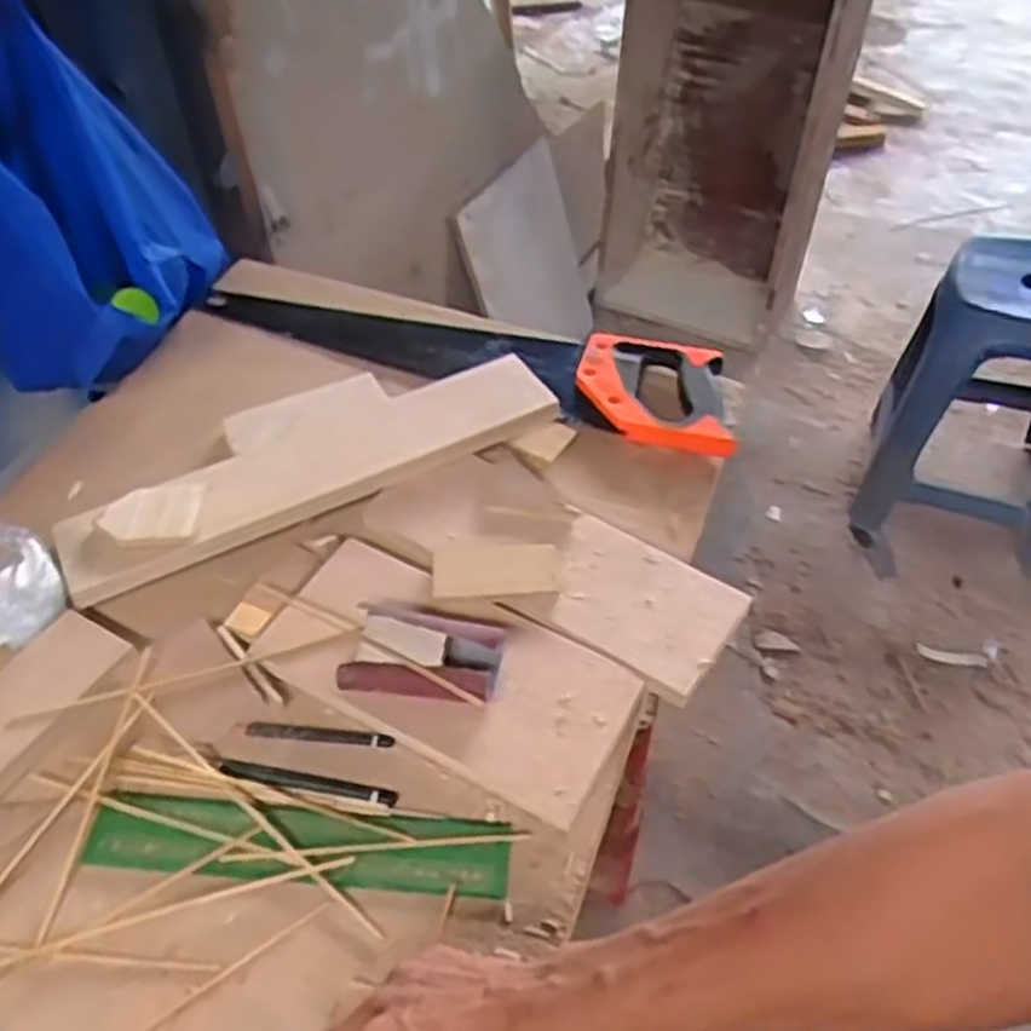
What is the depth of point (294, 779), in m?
0.61
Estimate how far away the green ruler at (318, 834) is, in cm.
59.1
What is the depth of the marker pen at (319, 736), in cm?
63.6
